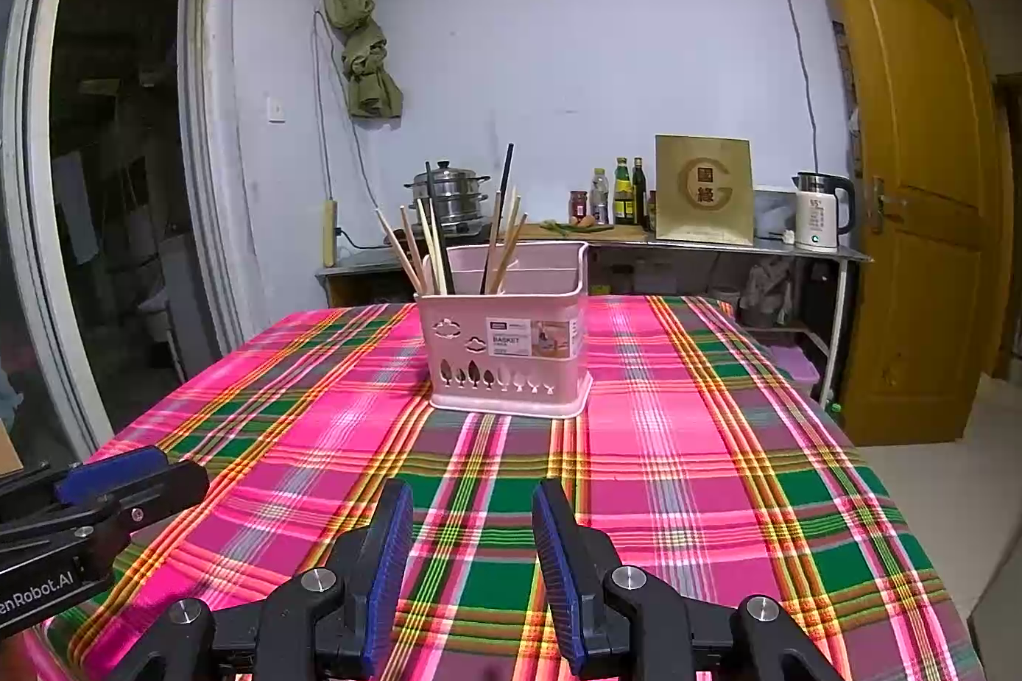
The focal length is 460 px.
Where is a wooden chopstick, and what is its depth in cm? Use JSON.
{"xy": [420, 291], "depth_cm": 40.0}
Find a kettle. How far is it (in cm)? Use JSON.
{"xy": [817, 209], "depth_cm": 94.4}
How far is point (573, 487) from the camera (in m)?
0.299
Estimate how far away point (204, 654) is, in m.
0.057
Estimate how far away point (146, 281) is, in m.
2.524
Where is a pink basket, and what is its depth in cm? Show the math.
Position in the image: (506, 352)
Edges: (423, 333), (584, 328)
Size in the image = sqrt((584 - 423)^2 + (333 - 328)^2) = 161 px
True size: about 14.3 cm
Depth = focal length * true size / size in the image = 460 * 14.3 / 161 = 40.9 cm
